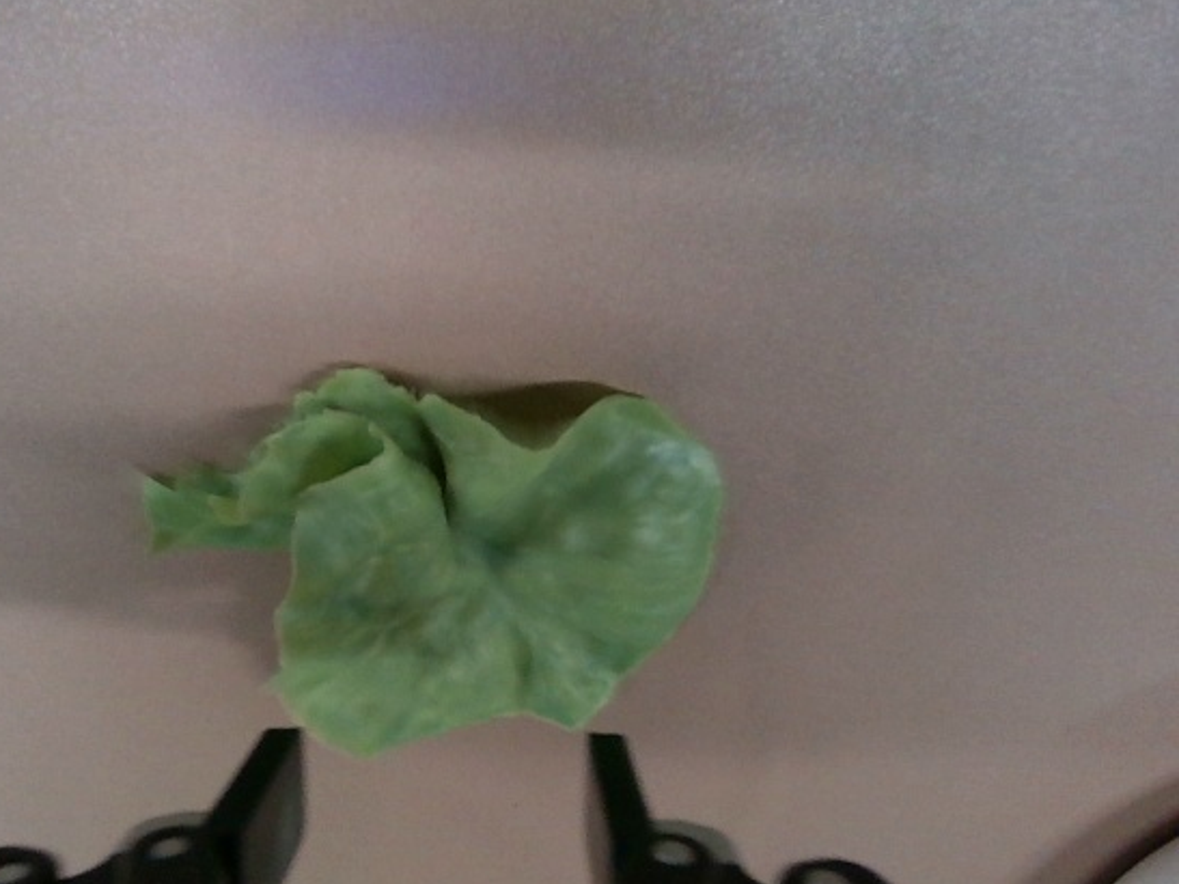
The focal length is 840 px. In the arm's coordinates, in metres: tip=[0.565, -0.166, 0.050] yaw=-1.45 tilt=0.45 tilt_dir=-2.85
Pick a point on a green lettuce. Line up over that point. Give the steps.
Green lettuce: pixel (466, 561)
Where the gripper would land: (438, 677)
Error right in the image ≈ 0.007 m
Error up in the image ≈ 0.027 m
Image right, in the arm's axes = (cos(yaw), sin(yaw)) = (cos(-1.45), sin(-1.45)) = (0.121, -0.993)
Image up, in the arm's axes = (-sin(yaw), cos(yaw)) = (0.993, 0.121)
Move = error right * image right + error up * image up = 0.007 * (0.121, -0.993) + 0.027 * (0.993, 0.121) = (0.028, -0.004) m
New position = tip + move = (0.565, -0.166) + (0.028, -0.004) = (0.593, -0.170) m
Length of the move = sqrt(0.028^2 + (-0.004)^2) = 0.028 m
Lined up already (within 0.02 m)? 0.028 >= 0.02, so no
